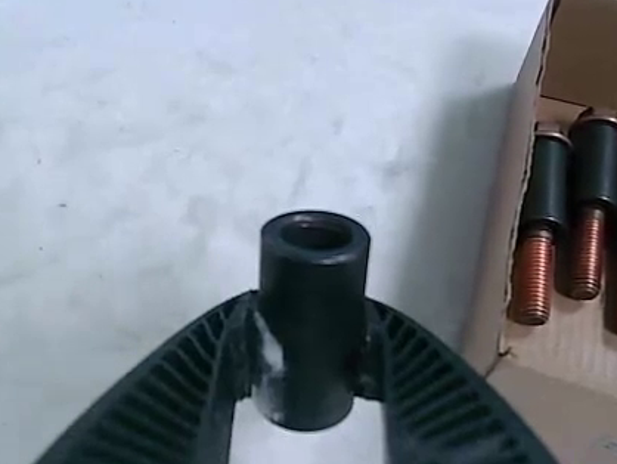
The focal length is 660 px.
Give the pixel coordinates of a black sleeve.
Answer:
(315, 263)

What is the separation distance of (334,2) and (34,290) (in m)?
0.17

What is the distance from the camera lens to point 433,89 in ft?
0.86

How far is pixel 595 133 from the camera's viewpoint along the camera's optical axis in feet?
0.74

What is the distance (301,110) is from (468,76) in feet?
0.23

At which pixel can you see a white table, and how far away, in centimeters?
(120, 49), 27.0 centimeters

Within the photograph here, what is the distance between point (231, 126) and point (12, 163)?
0.08m

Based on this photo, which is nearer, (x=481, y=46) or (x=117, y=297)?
(x=117, y=297)

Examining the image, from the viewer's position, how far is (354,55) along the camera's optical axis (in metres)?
0.27

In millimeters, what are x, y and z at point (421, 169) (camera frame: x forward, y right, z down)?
(241, 41, -23)

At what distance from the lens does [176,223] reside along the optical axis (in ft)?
0.74

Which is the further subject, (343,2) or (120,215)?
(343,2)

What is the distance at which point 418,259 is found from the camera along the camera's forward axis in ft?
0.72

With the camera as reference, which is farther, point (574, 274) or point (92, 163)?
point (92, 163)

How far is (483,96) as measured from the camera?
0.26 meters

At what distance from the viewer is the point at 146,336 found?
0.667ft

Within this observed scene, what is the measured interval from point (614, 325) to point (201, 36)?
0.19 meters

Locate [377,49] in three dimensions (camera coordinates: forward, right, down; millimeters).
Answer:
(275, 29, -76)

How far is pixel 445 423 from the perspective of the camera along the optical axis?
9.4 centimetres
